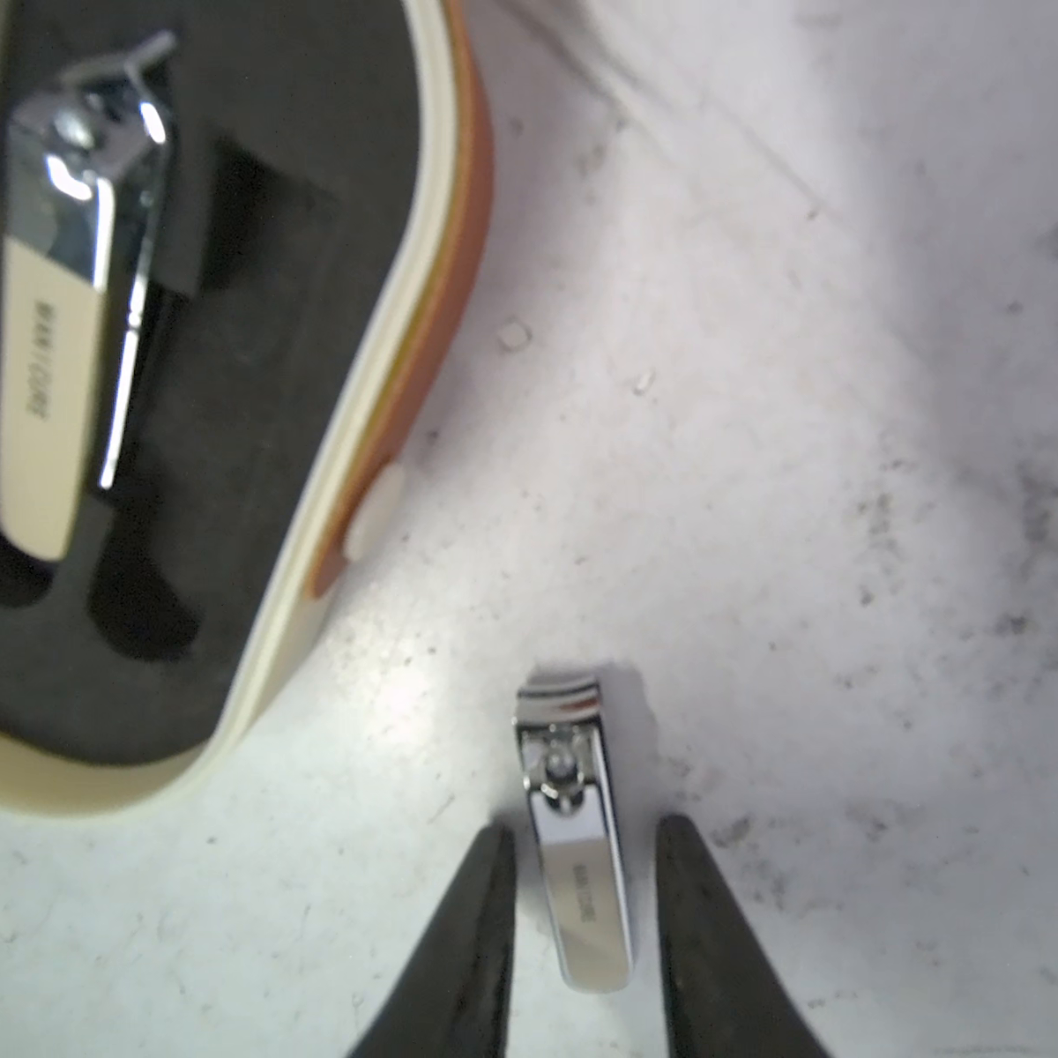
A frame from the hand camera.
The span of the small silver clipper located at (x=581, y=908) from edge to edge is 1.2 centimeters.
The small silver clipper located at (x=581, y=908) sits 9.3 centimeters from the camera.
